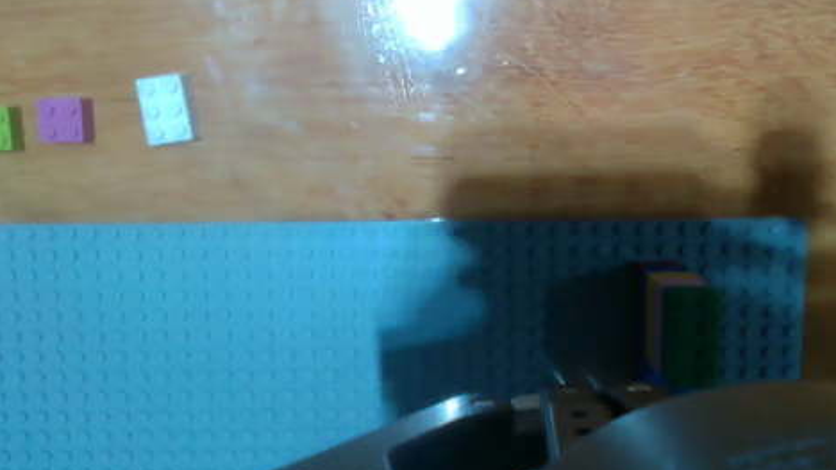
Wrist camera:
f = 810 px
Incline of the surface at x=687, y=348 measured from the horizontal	30 deg
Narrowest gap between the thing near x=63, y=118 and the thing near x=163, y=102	2.0 centimetres
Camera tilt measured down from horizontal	80 deg
